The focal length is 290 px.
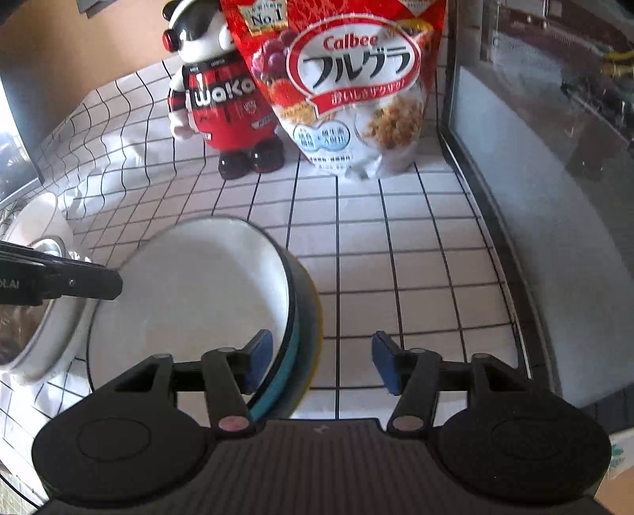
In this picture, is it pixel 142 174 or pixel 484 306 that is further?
pixel 142 174

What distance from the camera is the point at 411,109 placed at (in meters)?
0.268

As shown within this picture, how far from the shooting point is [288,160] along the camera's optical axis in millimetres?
364

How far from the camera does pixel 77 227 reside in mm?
366

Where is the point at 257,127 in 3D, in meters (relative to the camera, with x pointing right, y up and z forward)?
(-0.068, 0.151, 0.295)

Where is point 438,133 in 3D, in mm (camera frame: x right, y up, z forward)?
(157, 174, 341)

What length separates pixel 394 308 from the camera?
0.225 m

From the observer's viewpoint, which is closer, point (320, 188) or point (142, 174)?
point (320, 188)

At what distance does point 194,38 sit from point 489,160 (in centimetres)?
29.9

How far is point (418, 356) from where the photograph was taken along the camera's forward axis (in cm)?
8.8

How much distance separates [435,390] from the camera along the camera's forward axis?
0.067 metres

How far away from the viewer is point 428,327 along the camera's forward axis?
211mm

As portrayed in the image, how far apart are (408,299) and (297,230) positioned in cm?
12.5

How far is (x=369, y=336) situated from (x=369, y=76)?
24.0cm

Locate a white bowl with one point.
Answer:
(48, 345)

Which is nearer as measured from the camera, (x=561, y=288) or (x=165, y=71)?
(x=561, y=288)

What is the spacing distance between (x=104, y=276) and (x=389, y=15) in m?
0.327

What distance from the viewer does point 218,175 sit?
1.208ft
